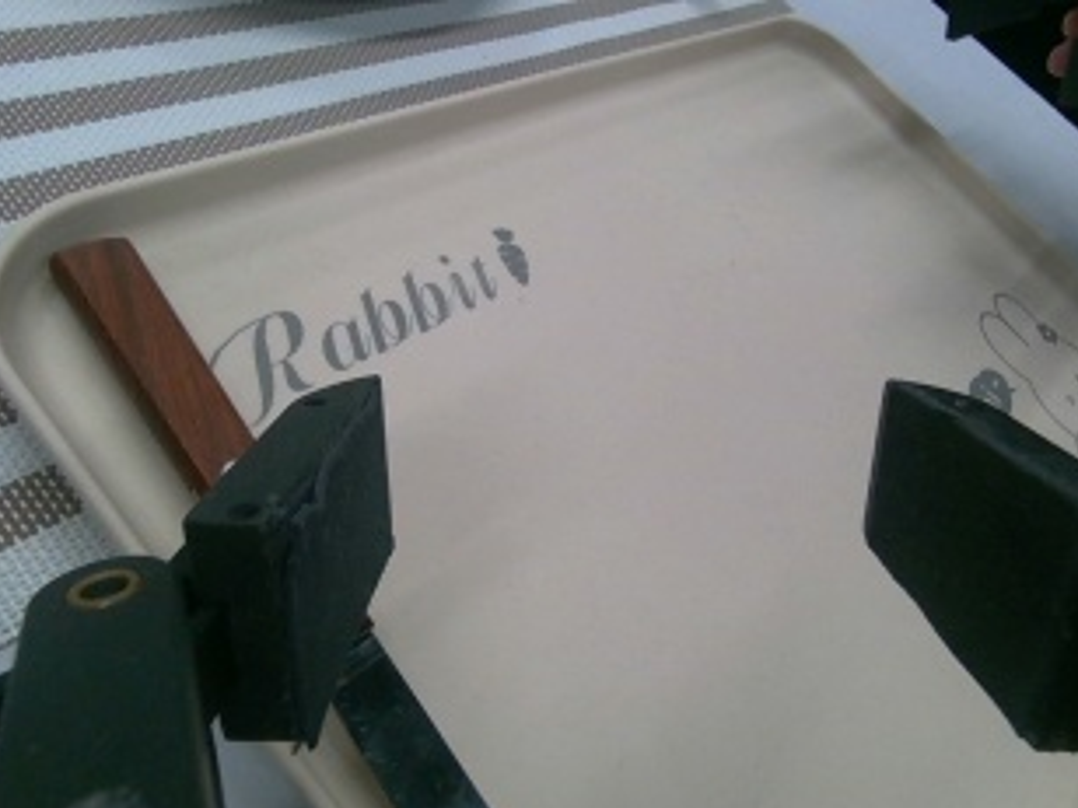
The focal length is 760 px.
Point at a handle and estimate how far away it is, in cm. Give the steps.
Pixel: (148, 355)
Endpoints: (128, 373), (187, 335)
Size in the image = sqrt((187 - 128)^2 + (373 - 335)^2) = 70 px
True size ≈ 1.3 cm
Depth = focal length * true size / size in the image = 760 * 1.3 / 70 = 14.1 cm
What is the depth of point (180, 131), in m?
0.195
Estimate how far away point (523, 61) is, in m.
0.274
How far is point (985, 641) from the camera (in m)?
0.082
